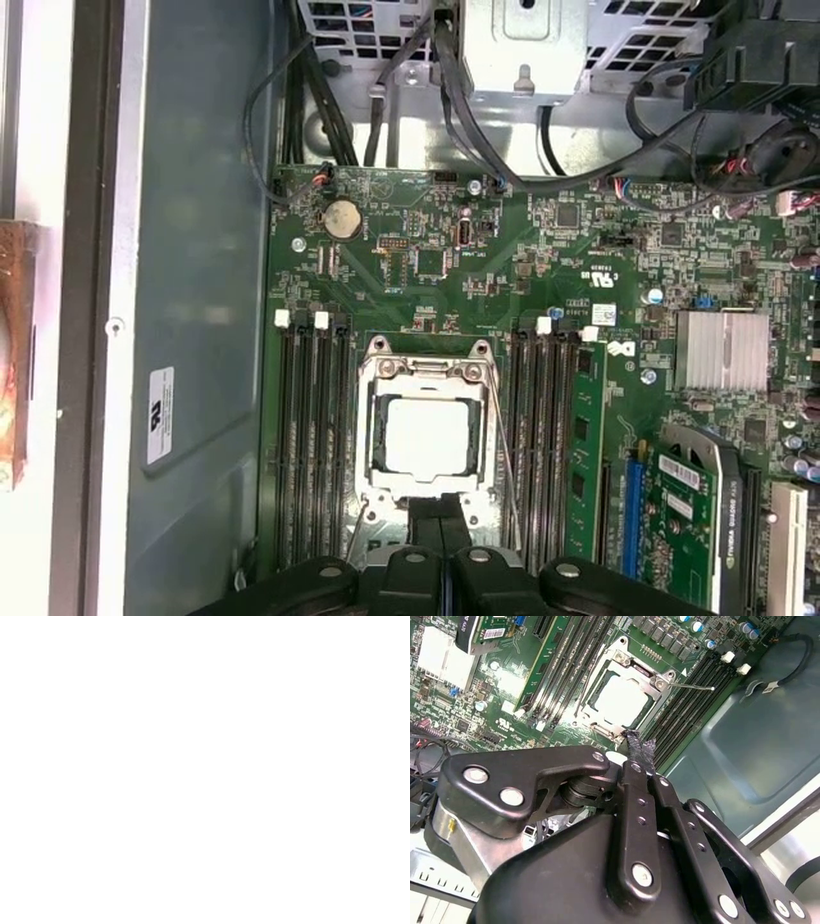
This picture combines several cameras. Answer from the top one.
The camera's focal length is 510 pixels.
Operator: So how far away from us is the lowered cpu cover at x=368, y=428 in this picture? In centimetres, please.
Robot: Looking through the camera, the lowered cpu cover at x=368, y=428 is about 27.5 centimetres away.
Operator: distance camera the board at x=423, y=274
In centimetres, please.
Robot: The board at x=423, y=274 lies at roughly 27.8 centimetres from the camera.
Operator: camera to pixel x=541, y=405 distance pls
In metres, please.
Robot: Measured from the camera, pixel x=541, y=405 is 0.274 metres away.
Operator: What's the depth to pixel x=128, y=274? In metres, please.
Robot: The depth of pixel x=128, y=274 is 0.128 metres.
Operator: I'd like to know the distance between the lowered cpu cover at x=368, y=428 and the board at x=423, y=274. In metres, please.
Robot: Measured point to point, the lowered cpu cover at x=368, y=428 and the board at x=423, y=274 are 0.088 metres apart.
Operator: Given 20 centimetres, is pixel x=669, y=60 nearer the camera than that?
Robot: no
